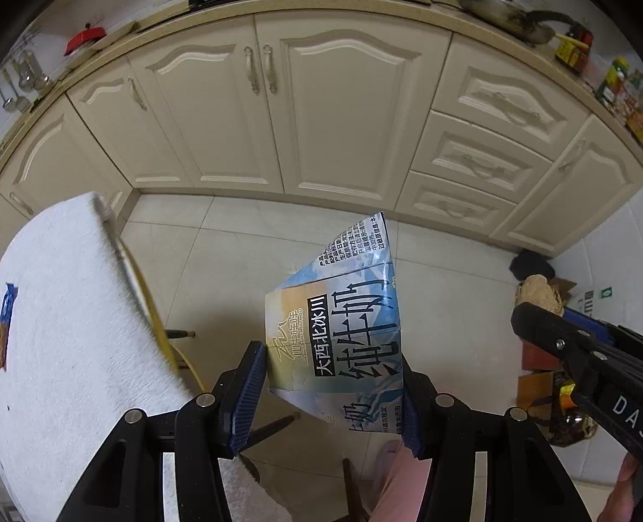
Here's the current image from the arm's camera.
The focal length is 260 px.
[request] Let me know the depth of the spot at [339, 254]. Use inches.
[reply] Its depth is about 4.3 in.
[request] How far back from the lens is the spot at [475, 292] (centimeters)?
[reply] Looks like 88.0 cm.
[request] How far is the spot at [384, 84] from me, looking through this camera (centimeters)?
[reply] Approximately 49.4 cm.
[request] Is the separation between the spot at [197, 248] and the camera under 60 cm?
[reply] No
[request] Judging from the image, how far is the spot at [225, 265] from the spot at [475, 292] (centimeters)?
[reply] Straight line: 93.1 cm.
